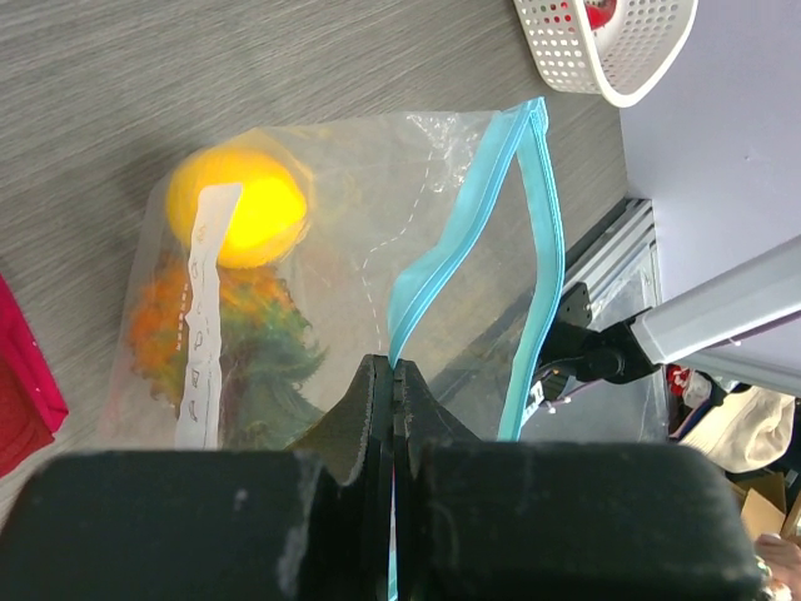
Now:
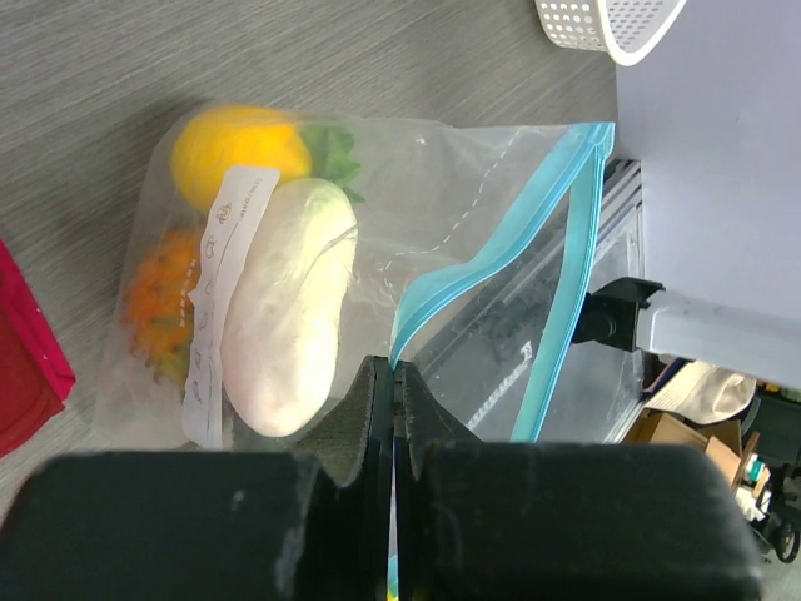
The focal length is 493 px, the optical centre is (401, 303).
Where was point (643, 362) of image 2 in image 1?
[668, 405]
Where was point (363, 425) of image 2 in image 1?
on the gripper
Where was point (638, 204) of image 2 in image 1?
[652, 243]
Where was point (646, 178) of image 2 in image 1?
[659, 217]
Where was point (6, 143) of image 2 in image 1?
[13, 188]
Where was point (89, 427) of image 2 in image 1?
hidden
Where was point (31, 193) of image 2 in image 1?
[34, 234]
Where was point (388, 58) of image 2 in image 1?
[383, 105]
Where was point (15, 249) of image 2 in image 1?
[16, 286]
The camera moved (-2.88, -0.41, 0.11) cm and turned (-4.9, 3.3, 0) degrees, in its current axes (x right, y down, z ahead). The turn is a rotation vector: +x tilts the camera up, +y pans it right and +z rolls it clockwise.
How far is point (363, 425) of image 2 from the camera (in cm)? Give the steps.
In image 1: it moves with the camera, so can't triangulate
Depth: about 9.2 cm
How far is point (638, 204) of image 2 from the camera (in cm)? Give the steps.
In image 1: (652, 243)
Lens distortion: small
Corrected for the turn = (652, 243) rotated by (4.9, -3.3, 0) degrees = (620, 202)
Disparity in x = 620 - 638 = -18 px
Pixels from centre = 620 - 401 = 219 px
Depth = (focal length * move right - pixels from centre * move ahead) / disparity = (493 * (-2.88) - 219 * 0.11) / (-18) = (-1419.84 - 24.09) / (-18) = -1443.93 / (-18) = 80.2 cm
